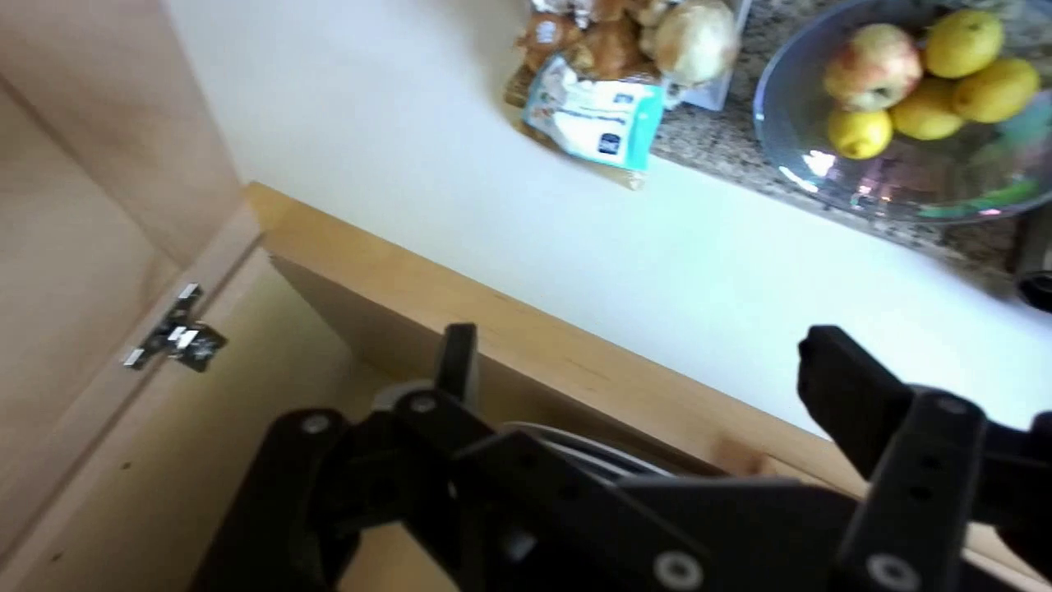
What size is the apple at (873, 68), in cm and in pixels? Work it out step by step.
Actual size ≈ 8.2 cm
Opposite edges: (844, 43), (904, 96)
Size in the image = √((904 - 844)² + (96 - 43)²) = 80 px
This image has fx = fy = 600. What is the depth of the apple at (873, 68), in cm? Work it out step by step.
Distance = focal length × actual size / size in the image = 600 × 8.2 / 80 = 61.5 cm
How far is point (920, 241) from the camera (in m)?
0.711
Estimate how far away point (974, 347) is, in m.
0.676
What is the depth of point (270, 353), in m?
0.500
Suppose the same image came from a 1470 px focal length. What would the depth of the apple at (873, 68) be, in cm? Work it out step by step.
Distance = focal length × actual size / size in the image = 1470 × 8.2 / 80 = 150.7 cm
